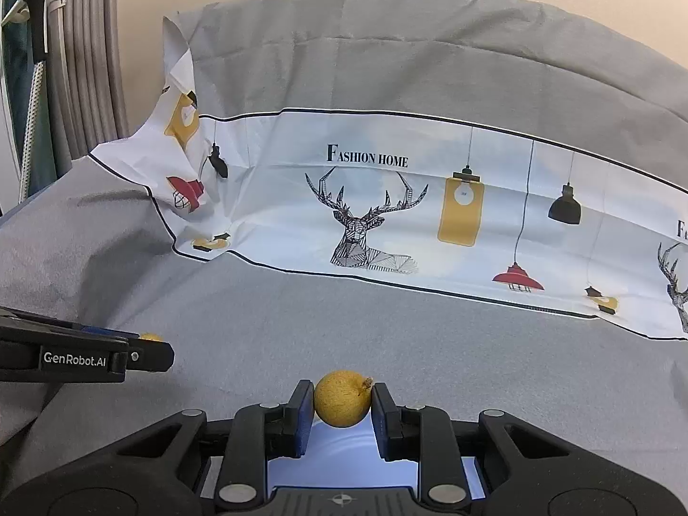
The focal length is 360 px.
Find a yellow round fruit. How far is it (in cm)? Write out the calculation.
Location: (342, 392)
Edges: (339, 427), (345, 370)
Apparent span = √((345 - 339)² + (427 - 370)²) = 57 px
Actual span ≈ 2.2 cm
Depth = focal length · actual span / apparent span = 360 · 2.2 / 57 = 13.9 cm
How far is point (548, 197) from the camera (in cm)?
46.3
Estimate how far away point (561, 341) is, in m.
0.38
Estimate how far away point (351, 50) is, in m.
0.44
